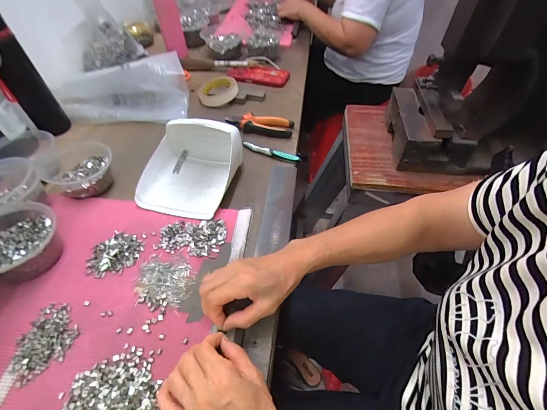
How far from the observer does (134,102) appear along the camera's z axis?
0.733m

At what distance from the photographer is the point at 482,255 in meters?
0.306

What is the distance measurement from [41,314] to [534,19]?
0.781 metres

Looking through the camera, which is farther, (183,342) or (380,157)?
(380,157)

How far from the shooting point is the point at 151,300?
0.380 meters

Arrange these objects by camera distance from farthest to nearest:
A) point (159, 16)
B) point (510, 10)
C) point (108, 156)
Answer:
point (159, 16), point (108, 156), point (510, 10)

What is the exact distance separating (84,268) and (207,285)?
0.690 feet

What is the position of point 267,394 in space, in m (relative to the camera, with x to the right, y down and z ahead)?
(-0.006, 0.186, 0.281)

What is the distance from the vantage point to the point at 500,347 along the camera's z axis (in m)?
0.228

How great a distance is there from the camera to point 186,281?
39.9 cm

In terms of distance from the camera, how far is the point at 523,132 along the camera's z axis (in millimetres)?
539

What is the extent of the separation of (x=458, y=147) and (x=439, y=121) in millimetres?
62

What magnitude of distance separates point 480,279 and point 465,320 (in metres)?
0.041

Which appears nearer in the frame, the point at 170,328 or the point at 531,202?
the point at 531,202

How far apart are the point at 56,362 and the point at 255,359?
0.233m

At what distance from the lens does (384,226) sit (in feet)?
1.247

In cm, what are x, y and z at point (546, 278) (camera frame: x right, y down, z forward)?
(20.7, 5.5, 21.6)

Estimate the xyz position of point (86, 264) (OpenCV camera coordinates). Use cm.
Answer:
(-27.3, 8.7, 41.5)

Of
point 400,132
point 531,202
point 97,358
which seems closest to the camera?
point 531,202

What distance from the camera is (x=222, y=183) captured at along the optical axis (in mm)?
517

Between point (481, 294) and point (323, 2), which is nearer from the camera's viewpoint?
point (481, 294)

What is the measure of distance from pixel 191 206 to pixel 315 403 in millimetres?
388

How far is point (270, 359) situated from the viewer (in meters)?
0.349
